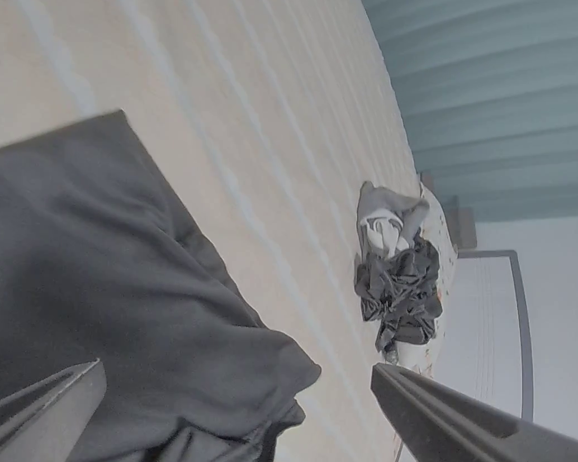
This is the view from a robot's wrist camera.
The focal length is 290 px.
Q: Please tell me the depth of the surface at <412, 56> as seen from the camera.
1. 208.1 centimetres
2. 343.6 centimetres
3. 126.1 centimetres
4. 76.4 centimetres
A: 3
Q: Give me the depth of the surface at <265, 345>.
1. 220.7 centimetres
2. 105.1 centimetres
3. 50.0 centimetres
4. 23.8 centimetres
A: 4
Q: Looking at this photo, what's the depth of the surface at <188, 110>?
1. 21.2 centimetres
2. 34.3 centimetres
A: 1
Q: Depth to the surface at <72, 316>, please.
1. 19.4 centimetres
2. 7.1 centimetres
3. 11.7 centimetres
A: 3
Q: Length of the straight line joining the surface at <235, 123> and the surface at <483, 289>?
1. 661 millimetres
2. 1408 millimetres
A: 2
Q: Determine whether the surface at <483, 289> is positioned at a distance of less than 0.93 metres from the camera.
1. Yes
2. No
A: 2
